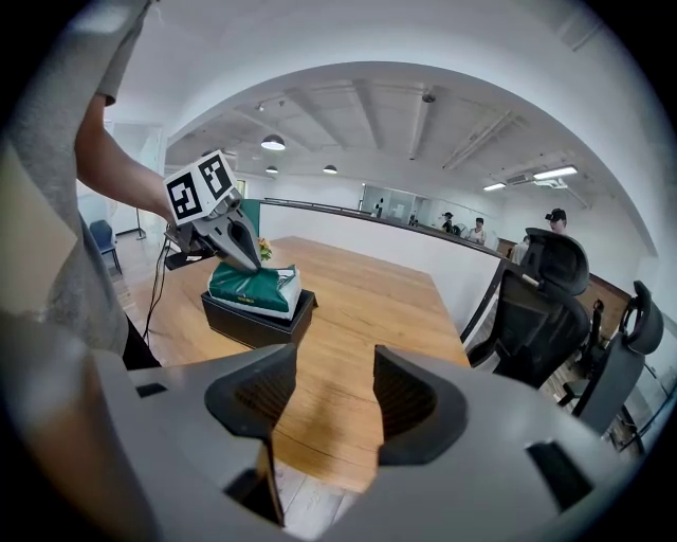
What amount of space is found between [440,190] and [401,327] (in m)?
6.480

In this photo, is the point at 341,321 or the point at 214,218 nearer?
the point at 214,218

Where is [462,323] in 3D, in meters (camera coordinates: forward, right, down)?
(0.979, 0.903, 0.410)

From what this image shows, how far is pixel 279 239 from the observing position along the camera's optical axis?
1.062 metres

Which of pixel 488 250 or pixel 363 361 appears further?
pixel 488 250

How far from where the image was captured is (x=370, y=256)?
106.6 centimetres

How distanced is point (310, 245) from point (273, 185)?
279.99 inches

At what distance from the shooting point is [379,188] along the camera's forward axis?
579.0 centimetres

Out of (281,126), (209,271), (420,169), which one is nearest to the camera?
(209,271)

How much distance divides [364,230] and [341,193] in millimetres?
5706

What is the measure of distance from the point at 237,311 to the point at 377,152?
674.7cm

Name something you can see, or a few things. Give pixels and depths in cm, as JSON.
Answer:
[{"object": "box", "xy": [253, 320], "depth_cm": 25.2}, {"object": "pack", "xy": [251, 288], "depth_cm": 24.6}]

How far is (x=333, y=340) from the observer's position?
1.176 ft

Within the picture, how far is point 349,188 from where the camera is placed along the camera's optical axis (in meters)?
5.888

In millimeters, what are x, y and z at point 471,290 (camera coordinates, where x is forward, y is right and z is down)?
(890, 873, 152)

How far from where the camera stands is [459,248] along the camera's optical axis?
0.845 m

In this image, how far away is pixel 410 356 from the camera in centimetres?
8.5

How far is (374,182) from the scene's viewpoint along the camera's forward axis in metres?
5.571
